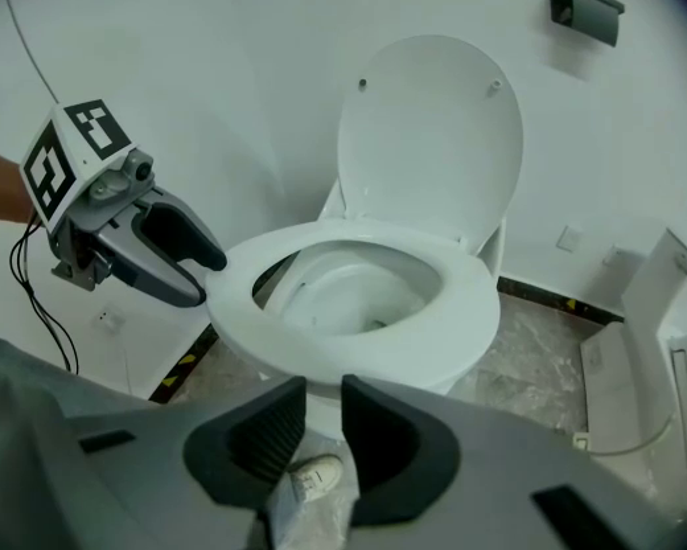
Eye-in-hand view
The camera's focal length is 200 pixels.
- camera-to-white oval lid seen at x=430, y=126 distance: 32.2 centimeters
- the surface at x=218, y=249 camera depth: 18.6 centimeters
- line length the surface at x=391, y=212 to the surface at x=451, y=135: 20.5 centimeters
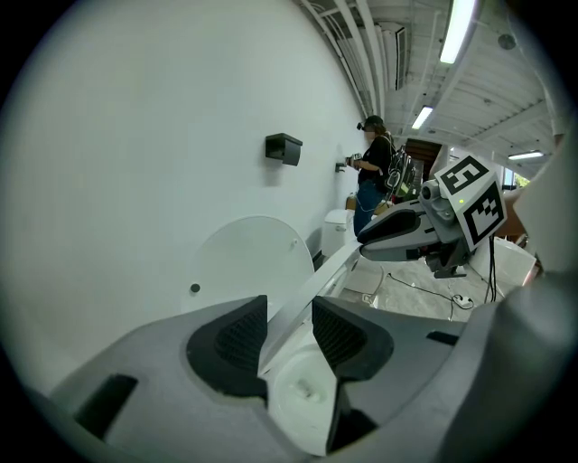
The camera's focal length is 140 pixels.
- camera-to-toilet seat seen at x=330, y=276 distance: 11.8 centimeters
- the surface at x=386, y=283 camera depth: 118.0 centimeters
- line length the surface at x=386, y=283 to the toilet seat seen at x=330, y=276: 152.4 centimeters
